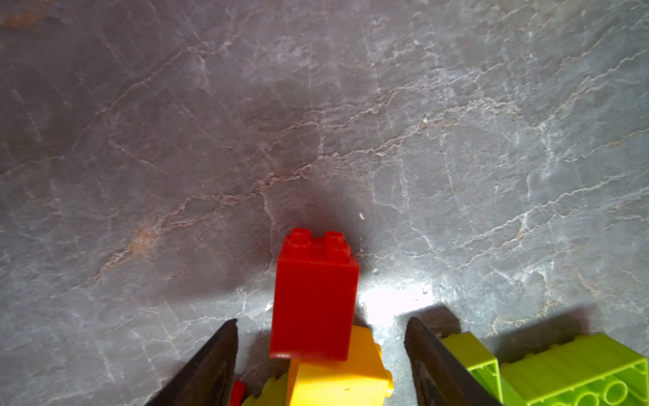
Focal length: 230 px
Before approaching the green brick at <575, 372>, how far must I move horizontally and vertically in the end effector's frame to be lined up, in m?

Right 0.132 m; down 0.039 m.

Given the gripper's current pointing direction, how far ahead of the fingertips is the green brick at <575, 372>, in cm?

Approximately 0.6 cm.

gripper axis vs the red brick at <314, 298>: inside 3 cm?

Yes.

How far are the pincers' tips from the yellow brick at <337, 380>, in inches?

Approximately 0.7 in.

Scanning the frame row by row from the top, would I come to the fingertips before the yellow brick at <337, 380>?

Yes.

